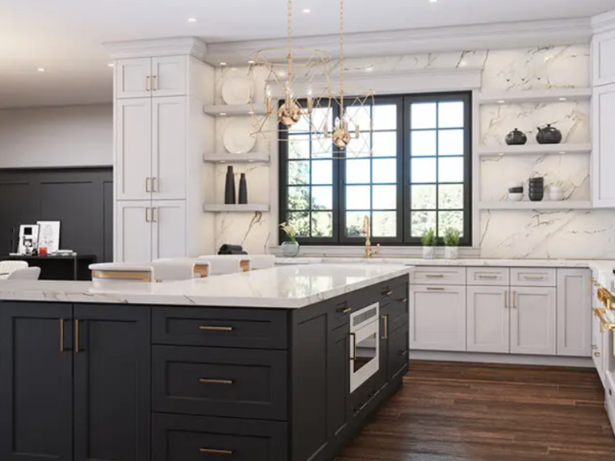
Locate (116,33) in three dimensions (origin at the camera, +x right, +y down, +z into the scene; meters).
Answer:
(-1.66, -1.71, 6.92)

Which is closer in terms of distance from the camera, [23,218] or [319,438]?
[319,438]

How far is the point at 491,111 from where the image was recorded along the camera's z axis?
276 inches

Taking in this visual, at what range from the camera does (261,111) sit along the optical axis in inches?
293

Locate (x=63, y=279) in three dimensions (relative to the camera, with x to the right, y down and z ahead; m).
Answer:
(-3.10, 0.62, 10.07)

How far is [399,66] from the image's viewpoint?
7219mm

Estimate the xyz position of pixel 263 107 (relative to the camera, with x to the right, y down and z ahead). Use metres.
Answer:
(-0.41, -1.15, 7.42)

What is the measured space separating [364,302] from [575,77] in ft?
12.1

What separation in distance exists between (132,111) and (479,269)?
3438 millimetres

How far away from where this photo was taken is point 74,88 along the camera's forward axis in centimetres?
924

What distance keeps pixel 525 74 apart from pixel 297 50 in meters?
2.02

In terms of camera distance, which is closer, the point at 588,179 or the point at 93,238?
the point at 588,179

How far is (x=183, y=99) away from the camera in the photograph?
7171mm

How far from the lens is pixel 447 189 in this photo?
7.18m

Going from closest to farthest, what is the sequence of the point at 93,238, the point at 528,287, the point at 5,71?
the point at 528,287, the point at 5,71, the point at 93,238

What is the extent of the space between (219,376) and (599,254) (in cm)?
468

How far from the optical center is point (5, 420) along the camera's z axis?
10.8 feet

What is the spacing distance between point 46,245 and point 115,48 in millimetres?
3972

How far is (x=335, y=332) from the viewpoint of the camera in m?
3.60

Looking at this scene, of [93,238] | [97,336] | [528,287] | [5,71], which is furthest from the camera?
[93,238]

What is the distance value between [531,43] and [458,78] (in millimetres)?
679

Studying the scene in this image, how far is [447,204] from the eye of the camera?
283 inches
